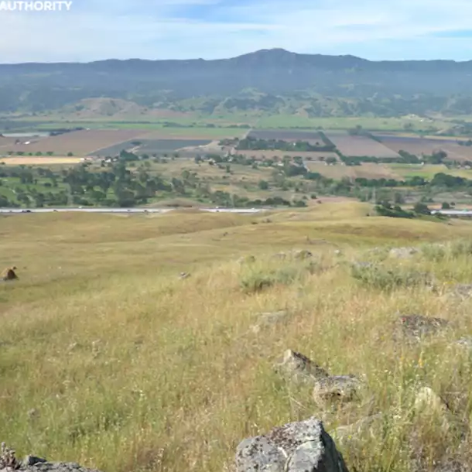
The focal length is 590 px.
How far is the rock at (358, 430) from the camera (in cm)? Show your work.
Edge pixels: (334, 436), (381, 424)
Actual size ~ 36.1 cm
Size in the image = sqrt((381 - 334)**2 + (436 - 424)**2) = 49 px
Depth = focal length * actual size / size in the image = 590 * 36.1 / 49 = 434.7 cm
